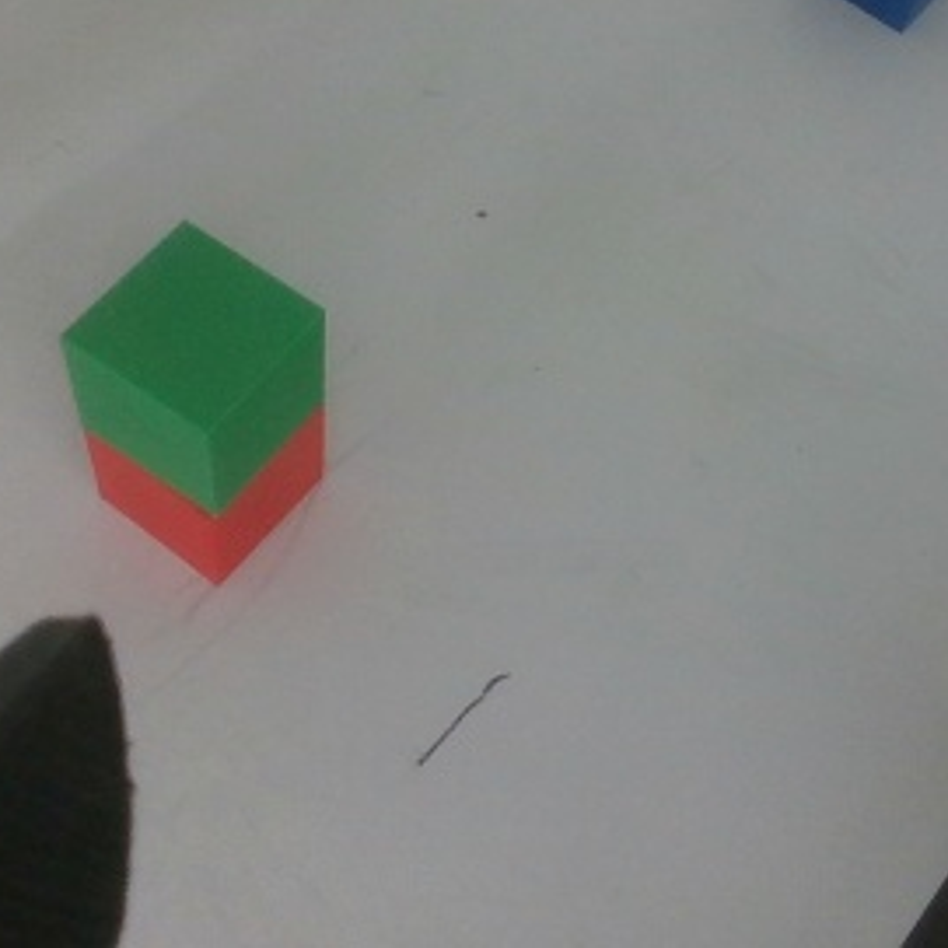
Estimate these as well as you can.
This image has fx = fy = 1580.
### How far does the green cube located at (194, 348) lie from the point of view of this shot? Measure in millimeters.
I'd say 421 millimeters.

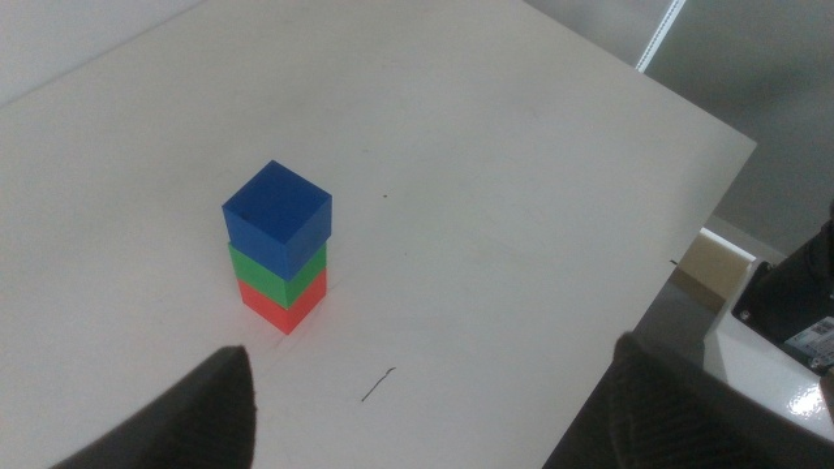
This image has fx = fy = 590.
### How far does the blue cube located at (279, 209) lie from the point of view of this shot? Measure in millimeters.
I'd say 389 millimeters.

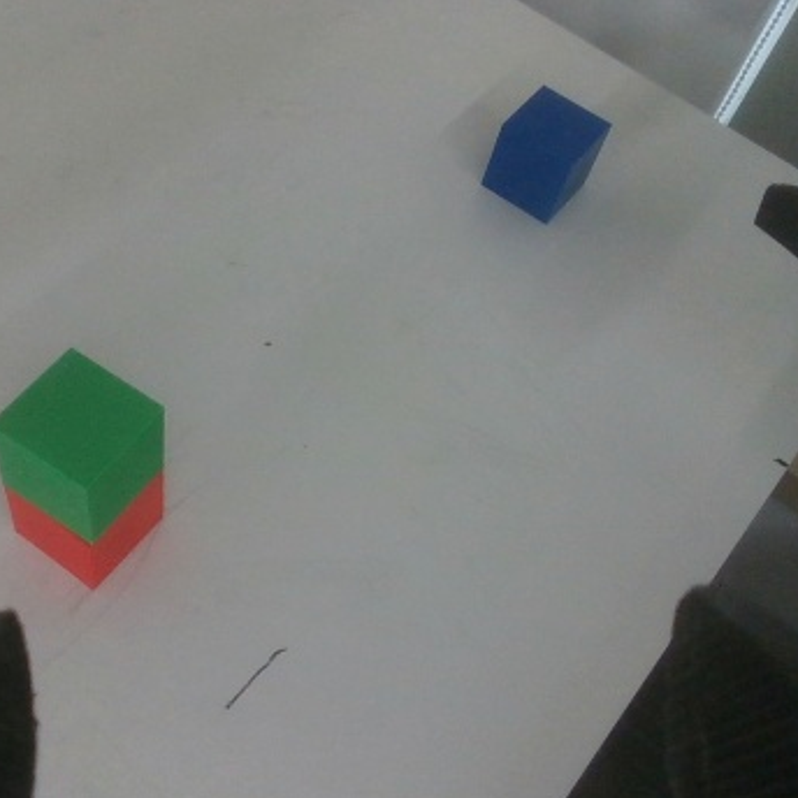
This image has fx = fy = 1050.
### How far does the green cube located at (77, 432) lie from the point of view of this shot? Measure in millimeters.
I'd say 422 millimeters.

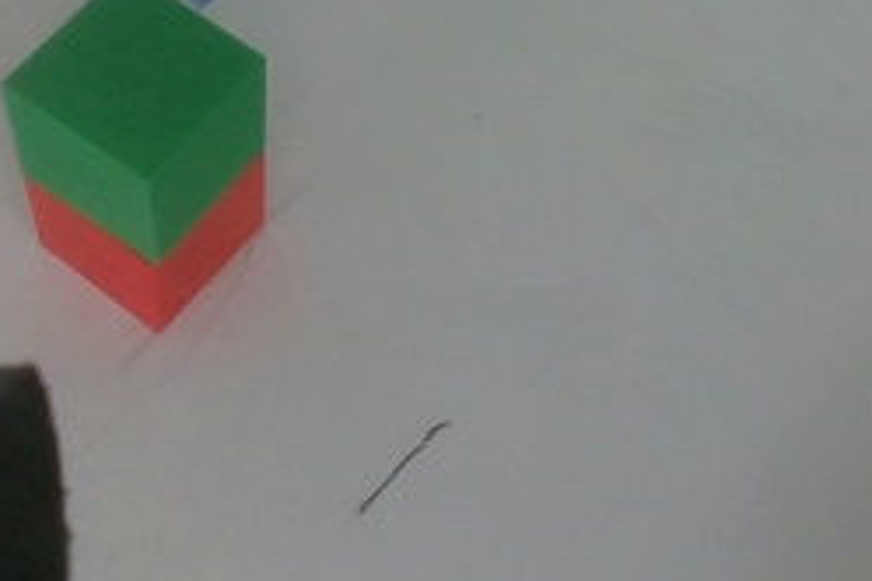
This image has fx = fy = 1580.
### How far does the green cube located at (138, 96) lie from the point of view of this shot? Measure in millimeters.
I'd say 417 millimeters.

